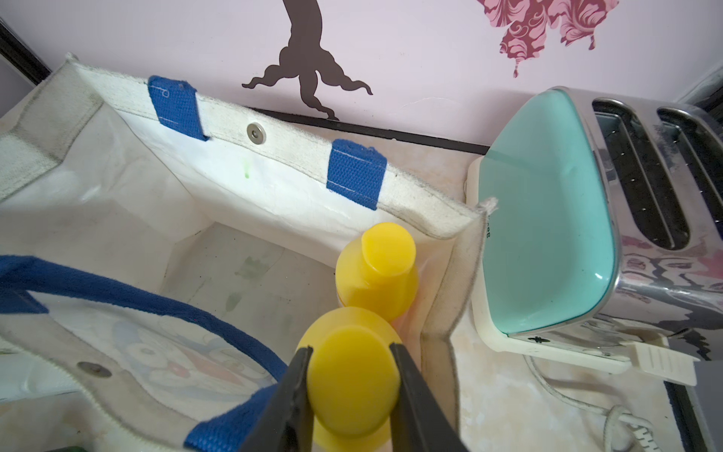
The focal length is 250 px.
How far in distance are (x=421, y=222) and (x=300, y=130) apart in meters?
0.100

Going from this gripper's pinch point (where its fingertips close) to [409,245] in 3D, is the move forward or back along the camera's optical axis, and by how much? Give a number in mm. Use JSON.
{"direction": "forward", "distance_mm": 34}

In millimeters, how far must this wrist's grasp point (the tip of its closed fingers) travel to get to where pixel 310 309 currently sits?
260

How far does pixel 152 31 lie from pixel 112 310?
0.490 m

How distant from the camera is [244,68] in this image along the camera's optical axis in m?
0.474

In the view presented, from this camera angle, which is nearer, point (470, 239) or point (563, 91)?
point (470, 239)

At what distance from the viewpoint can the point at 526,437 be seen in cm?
29.1

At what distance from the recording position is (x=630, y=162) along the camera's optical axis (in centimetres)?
24.1

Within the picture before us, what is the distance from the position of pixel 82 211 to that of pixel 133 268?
89mm

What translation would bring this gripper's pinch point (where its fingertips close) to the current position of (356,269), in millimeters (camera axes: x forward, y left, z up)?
(60, -2, 21)

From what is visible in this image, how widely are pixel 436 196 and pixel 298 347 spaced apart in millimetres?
104

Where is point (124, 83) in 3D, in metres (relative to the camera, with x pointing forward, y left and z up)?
(0.188, 0.170, 0.093)

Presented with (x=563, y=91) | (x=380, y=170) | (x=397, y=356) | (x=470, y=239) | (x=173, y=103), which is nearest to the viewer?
(x=397, y=356)

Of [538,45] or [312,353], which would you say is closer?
[312,353]

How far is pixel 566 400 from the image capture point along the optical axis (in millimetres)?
292

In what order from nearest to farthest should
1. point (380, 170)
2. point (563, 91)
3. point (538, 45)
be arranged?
point (380, 170)
point (563, 91)
point (538, 45)

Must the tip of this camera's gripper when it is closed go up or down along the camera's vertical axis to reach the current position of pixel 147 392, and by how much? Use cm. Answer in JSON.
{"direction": "down", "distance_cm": 2.1}

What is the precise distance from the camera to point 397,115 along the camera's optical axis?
1.643 ft

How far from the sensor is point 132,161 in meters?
0.237

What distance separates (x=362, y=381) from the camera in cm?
8.0

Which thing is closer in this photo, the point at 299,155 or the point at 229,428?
the point at 229,428

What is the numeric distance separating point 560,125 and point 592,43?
22.3 cm

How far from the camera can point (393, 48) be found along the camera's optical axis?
0.405m

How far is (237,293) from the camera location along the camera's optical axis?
13.66 inches

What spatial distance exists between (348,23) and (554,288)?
41.4 centimetres

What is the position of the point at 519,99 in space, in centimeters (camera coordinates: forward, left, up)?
(43.9, -29.0, 19.1)

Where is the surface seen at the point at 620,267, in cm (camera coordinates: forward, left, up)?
(18.5, -19.6, -3.4)
